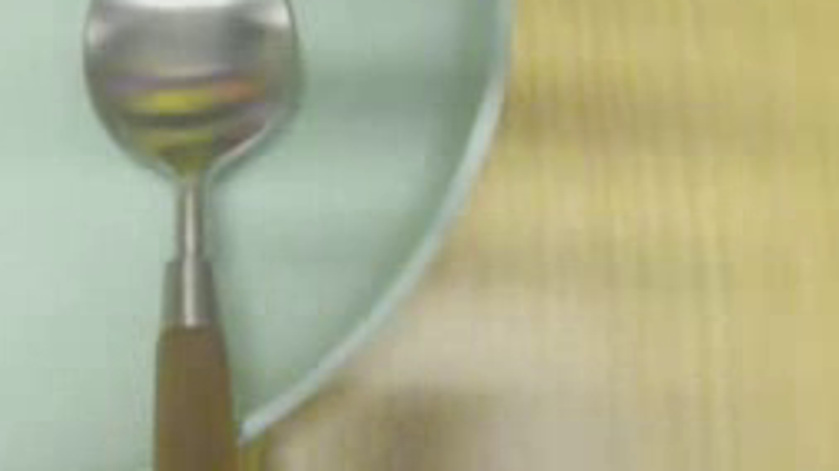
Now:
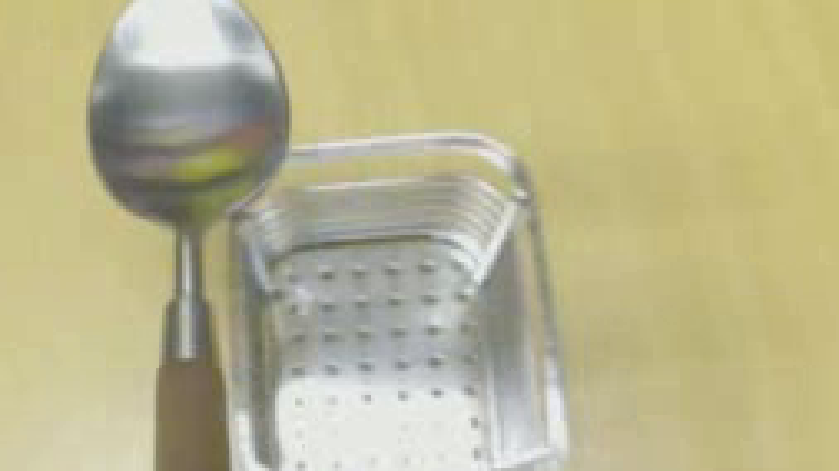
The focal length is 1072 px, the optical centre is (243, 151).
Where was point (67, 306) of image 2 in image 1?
[726, 105]
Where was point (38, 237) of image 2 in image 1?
out of view
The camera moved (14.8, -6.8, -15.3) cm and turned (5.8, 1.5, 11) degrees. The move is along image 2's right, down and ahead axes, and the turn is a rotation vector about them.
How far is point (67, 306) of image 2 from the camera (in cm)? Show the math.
Same point in image 1: (726, 105)
Lens distortion: too large to triangulate
Depth by eye ≈ 35.3 cm
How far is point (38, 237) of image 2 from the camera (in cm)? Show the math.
Same point in image 1: out of view, so can't triangulate
Depth by eye ≈ 36.5 cm
